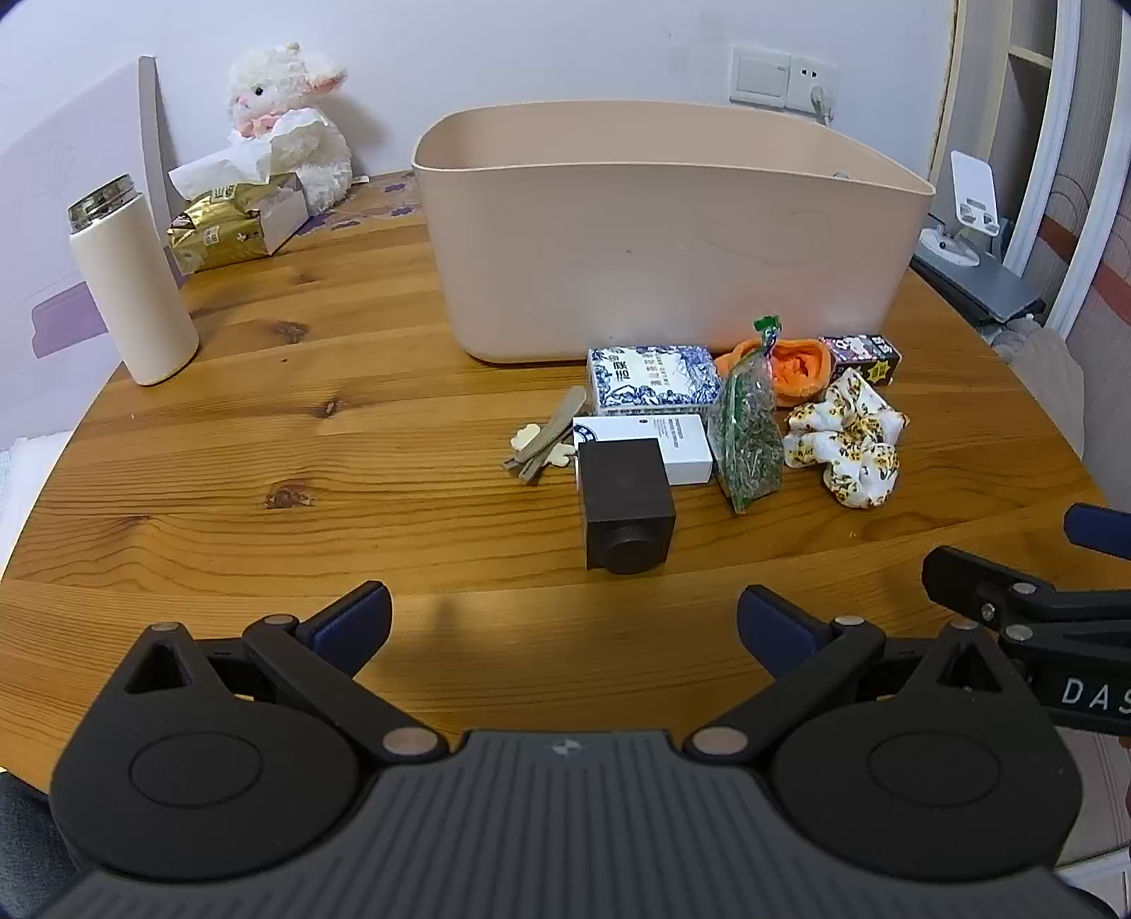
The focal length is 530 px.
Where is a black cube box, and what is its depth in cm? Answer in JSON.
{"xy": [622, 480], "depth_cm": 19.4}
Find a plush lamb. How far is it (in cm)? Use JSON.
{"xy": [276, 88], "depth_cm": 40.6}
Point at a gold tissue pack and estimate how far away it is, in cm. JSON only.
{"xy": [241, 221], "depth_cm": 41.1}
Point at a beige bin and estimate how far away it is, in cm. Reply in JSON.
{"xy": [583, 225], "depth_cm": 21.6}
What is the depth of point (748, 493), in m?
0.207
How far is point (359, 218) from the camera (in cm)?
48.5
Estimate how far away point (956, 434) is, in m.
0.251
